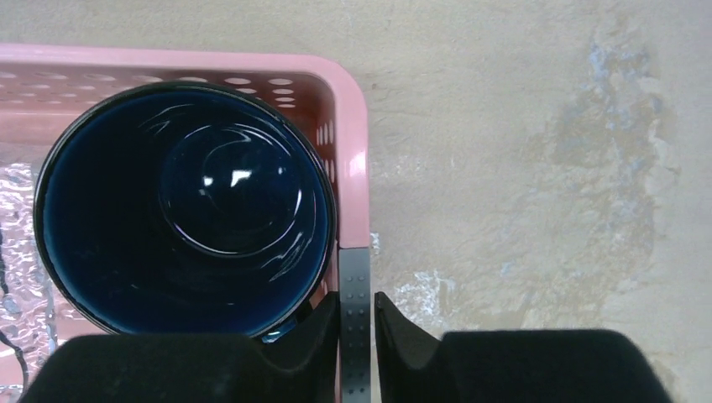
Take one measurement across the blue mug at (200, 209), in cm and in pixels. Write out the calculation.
Actual size ≈ 9.2 cm
Edges: (34, 202), (336, 215)
Apparent size = sqrt((336 - 34)^2 + (215 - 202)^2) = 302 px
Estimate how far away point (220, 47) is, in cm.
18.9
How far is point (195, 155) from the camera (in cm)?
17.7
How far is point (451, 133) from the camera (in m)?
0.215
